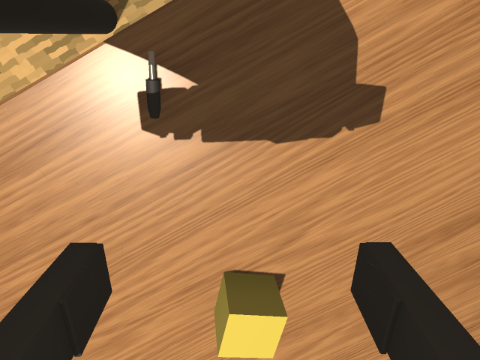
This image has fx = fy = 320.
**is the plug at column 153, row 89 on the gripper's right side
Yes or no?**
no

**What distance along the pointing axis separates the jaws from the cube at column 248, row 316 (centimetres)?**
9.9 centimetres

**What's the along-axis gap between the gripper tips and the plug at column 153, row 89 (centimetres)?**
13.0 centimetres

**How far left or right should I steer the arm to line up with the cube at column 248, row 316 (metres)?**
right by 0.011 metres

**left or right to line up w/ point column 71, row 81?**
left

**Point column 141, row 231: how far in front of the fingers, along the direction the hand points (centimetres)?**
13.8 centimetres

